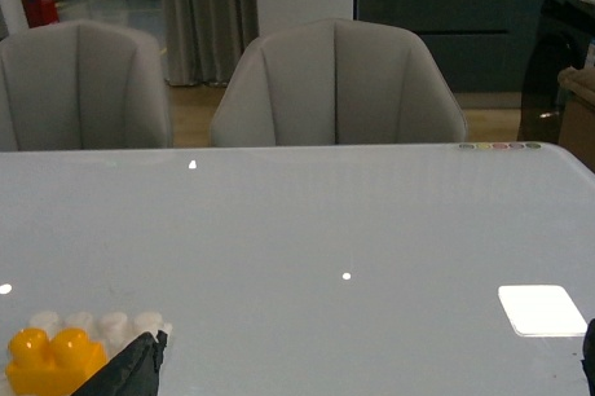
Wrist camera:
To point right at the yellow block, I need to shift 19.8 cm to the left and 20.9 cm down.
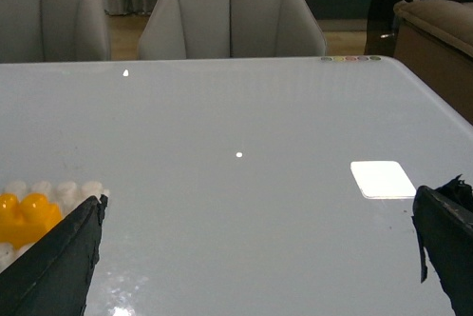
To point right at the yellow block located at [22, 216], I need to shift 19.8 cm to the left and 20.8 cm down.
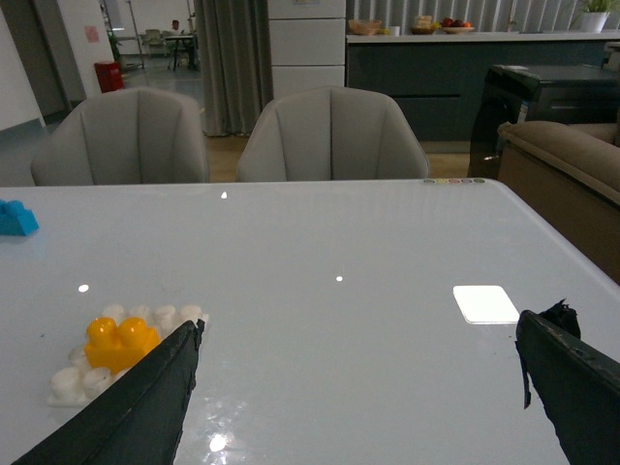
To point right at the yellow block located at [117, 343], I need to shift 19.8 cm to the left and 20.9 cm down.
